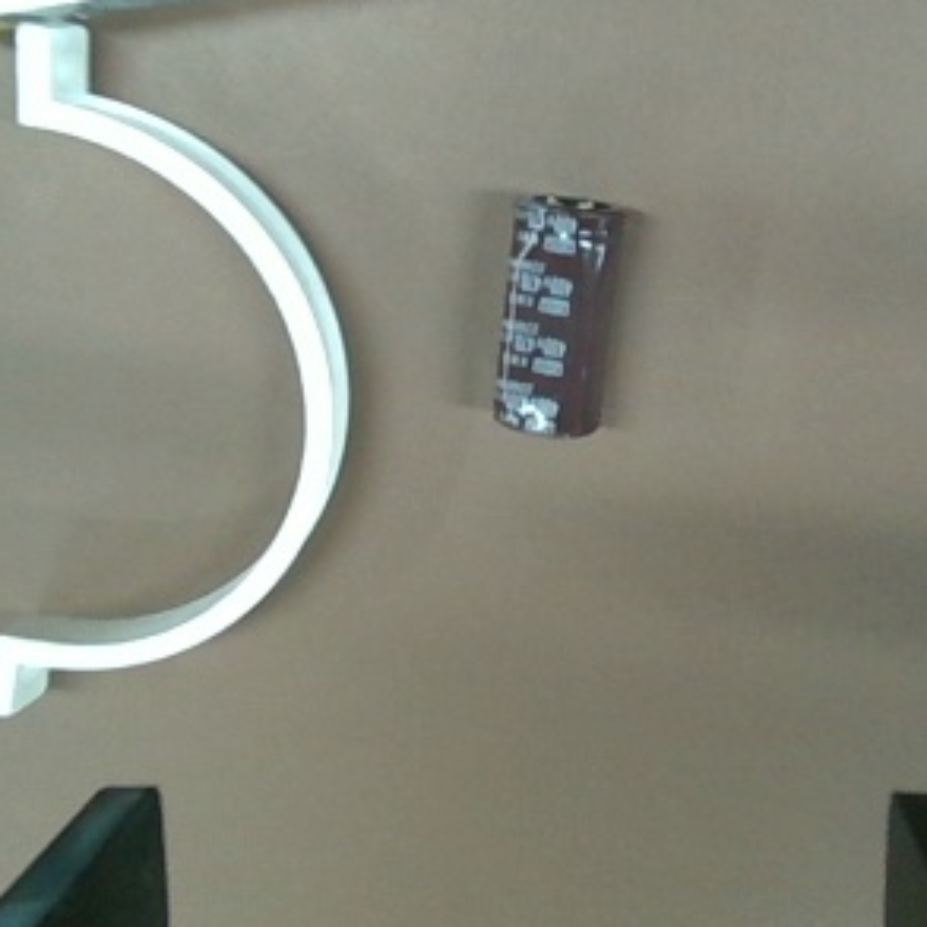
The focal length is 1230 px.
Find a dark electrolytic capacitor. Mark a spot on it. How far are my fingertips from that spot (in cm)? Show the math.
Where the fingertips would meet: pixel (524, 860), depth ≈ 16.4 cm
Dark electrolytic capacitor: pixel (545, 384), depth ≈ 32.4 cm
Forward = object depth - fingertip depth = 32.4 - 16.4 = 16.0 cm
Right of the fingertips ≈ -0.4 cm
Down from the fingertips ≈ -6.5 cm
Distance = √(forward² + right² + down²) = √(16.0² + (-0.4)² + (-6.5)²) = 17.3 cm
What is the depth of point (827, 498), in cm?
36.2
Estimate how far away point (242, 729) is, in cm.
38.4
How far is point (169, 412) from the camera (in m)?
0.358
